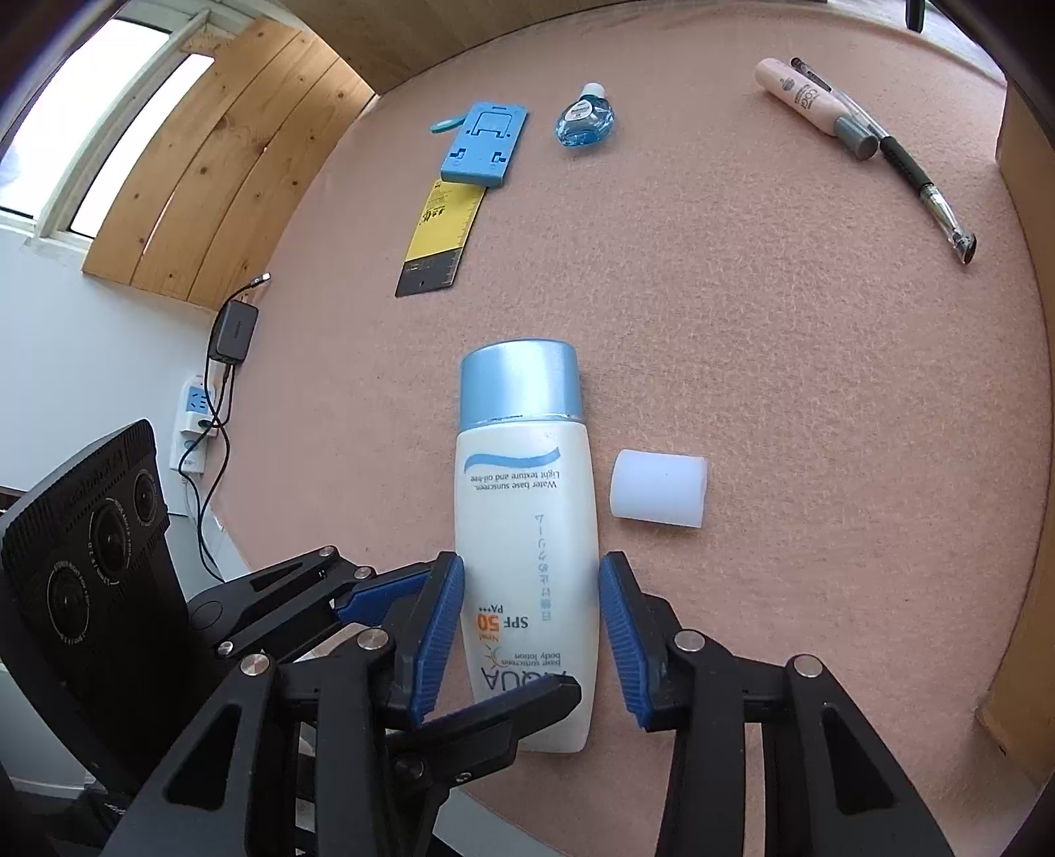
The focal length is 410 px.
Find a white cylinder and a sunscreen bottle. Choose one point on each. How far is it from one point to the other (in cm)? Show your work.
White cylinder: pixel (660, 488), depth ≈ 11.7 cm
Sunscreen bottle: pixel (525, 502), depth ≈ 12.0 cm
Difference across the image ≈ 4.0 cm
Depth difference = 12.0 - 11.7 = 0.3 cm
Straight-line distance = sqrt(difference across the image^2 + depth difference^2) = sqrt(4.0^2 + 0.3^2) = 4.0 cm
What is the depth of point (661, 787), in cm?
10.6
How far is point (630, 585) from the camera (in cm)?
9.8
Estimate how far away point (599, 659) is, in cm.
12.8
